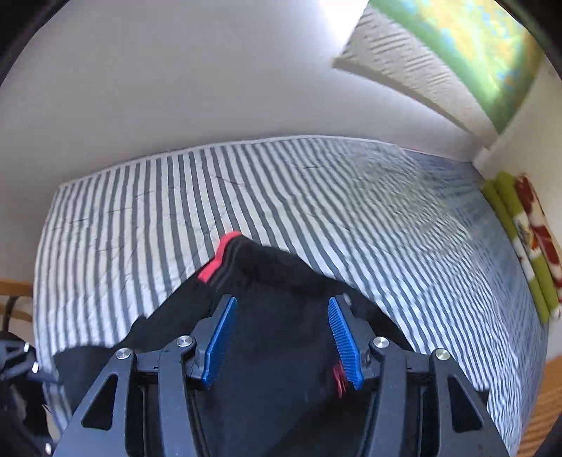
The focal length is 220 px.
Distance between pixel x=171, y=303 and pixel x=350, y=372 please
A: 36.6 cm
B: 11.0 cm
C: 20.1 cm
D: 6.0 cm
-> C
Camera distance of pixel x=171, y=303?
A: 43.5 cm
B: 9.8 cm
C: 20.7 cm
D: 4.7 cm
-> C
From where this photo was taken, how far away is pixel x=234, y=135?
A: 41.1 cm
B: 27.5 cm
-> A
